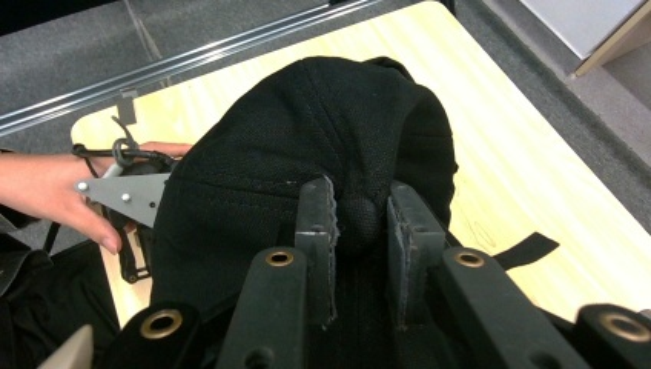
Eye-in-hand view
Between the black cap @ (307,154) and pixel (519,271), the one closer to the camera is the black cap @ (307,154).
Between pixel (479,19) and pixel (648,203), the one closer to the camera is pixel (648,203).
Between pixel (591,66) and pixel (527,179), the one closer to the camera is pixel (527,179).
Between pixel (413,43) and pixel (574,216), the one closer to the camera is pixel (574,216).
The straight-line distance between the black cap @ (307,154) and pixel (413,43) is 48 centimeters.
